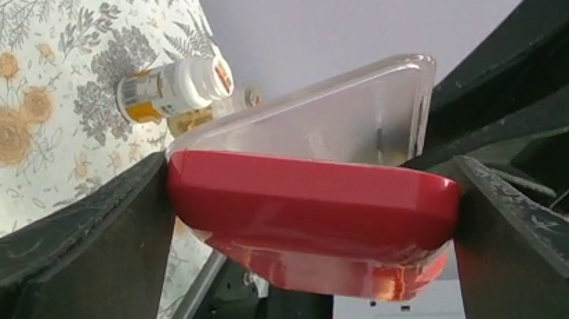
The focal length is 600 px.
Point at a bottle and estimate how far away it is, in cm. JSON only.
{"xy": [181, 86], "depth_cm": 54.8}
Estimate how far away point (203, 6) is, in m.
0.822
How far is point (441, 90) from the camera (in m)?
0.216
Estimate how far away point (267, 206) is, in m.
0.122
